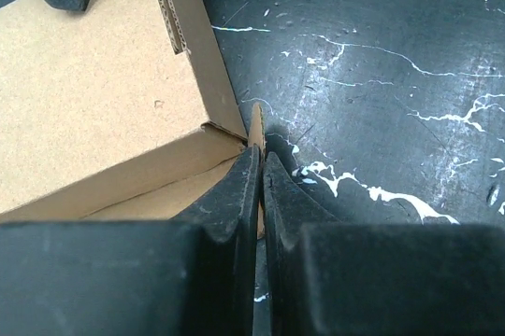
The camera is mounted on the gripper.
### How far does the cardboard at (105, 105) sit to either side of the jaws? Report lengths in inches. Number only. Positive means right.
-2.4

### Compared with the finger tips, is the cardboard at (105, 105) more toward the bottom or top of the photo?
top

